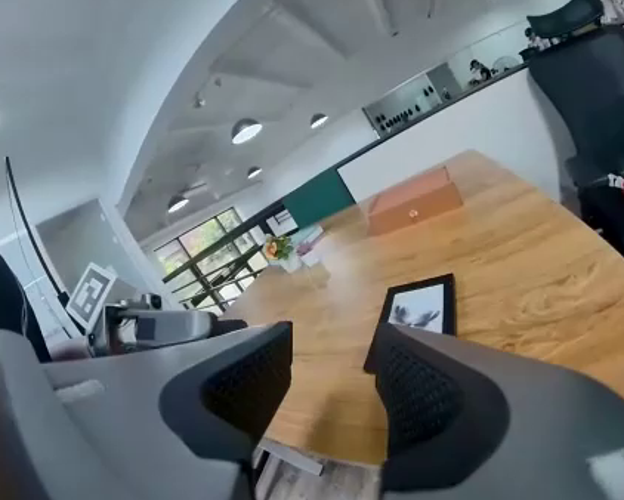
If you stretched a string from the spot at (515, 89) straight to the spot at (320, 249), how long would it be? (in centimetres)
101.4 cm
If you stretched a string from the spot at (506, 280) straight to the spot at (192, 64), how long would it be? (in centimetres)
188.2 cm
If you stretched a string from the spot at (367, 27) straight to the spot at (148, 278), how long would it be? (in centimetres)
585.9 cm
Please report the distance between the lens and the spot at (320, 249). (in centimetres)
80.4 cm
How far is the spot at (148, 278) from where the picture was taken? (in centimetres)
255.4 cm
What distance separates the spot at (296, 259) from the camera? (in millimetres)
730 mm
